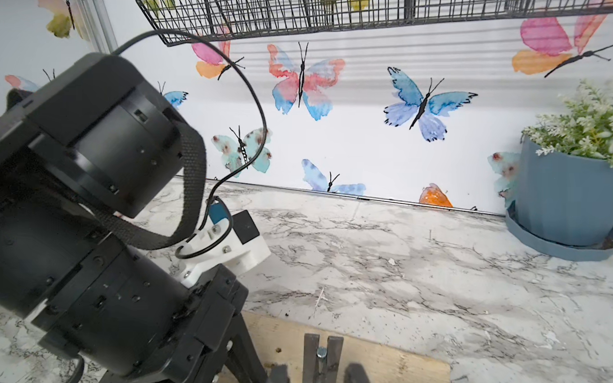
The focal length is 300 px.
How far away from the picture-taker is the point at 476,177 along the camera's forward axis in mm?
516

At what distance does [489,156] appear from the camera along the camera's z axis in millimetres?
498

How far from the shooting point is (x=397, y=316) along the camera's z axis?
331mm

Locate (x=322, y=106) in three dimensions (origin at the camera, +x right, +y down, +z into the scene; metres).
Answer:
(0.031, -0.145, 0.569)

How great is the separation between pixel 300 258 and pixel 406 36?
355 mm

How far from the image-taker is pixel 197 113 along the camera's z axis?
0.67m

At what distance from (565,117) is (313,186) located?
41.0 centimetres

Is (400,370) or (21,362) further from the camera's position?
(21,362)

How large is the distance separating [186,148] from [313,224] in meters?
0.35

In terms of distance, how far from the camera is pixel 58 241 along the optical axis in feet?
0.48

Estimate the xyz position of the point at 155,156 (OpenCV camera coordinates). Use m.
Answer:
(-0.079, -0.016, 0.160)

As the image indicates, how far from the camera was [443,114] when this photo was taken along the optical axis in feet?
1.64

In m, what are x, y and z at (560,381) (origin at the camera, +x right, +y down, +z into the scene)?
(0.227, 0.158, 0.259)

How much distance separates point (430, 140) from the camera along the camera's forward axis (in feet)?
1.72

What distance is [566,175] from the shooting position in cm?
36.0

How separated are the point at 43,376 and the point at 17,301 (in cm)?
24.7

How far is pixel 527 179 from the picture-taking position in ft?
1.34

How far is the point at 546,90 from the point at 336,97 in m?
0.31

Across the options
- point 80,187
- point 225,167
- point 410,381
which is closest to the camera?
point 80,187

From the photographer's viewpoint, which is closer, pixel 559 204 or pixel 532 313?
pixel 532 313

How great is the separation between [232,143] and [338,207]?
28.2 centimetres

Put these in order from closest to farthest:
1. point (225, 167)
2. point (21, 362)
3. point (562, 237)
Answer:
point (21, 362), point (562, 237), point (225, 167)

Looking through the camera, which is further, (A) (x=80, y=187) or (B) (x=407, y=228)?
(B) (x=407, y=228)
